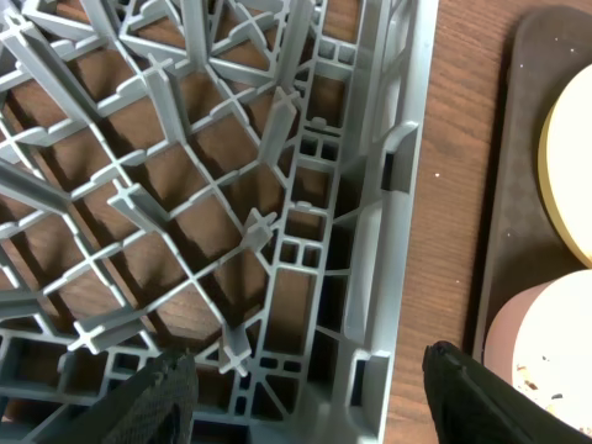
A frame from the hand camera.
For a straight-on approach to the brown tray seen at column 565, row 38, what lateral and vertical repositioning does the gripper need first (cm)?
Lining the jaws up with the brown tray seen at column 565, row 38 requires a translation of 20.7 cm to the right and 6.4 cm up.

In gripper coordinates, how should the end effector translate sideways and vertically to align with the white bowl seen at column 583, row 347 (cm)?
To line the gripper up with the white bowl seen at column 583, row 347 in its own frame, it should move 18.1 cm to the right and 11.5 cm down.

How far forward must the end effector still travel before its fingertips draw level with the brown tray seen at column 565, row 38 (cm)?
Ignoring sideways offset, the brown tray seen at column 565, row 38 is ahead of the fingertips along the approach axis by 28.0 cm.

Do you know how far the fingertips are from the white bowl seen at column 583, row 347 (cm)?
The gap between the jaw tips and the white bowl seen at column 583, row 347 is about 24.9 cm.

